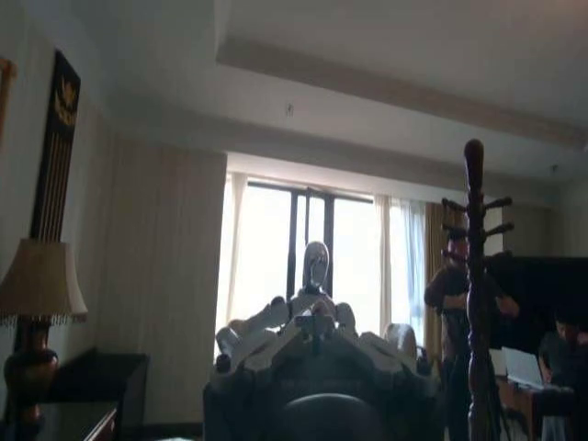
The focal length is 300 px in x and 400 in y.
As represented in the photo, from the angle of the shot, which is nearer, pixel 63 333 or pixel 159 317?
pixel 63 333

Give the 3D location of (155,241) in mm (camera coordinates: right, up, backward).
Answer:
(-1510, -142, -3132)

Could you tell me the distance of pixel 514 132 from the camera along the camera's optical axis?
120.55 inches

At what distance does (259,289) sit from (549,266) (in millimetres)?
3824

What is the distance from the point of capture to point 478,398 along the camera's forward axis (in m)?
1.306

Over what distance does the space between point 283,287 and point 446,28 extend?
325.8cm

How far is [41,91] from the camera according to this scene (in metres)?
1.849

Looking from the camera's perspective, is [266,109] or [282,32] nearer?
[282,32]

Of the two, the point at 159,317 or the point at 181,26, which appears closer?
the point at 181,26

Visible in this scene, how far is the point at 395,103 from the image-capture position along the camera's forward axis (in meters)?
2.745

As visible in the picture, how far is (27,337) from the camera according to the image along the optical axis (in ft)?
5.139

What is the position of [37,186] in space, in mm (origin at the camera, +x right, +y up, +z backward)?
(-1655, 175, -1870)

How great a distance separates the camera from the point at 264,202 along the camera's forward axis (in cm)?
473.2

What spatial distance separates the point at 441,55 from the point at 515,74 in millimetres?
730

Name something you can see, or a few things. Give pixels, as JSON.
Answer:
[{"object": "dark wooden coat stand", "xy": [473, 277]}]

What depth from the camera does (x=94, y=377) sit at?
7.316ft

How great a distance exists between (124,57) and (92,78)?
1.028 ft

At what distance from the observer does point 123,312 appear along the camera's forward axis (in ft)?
9.598
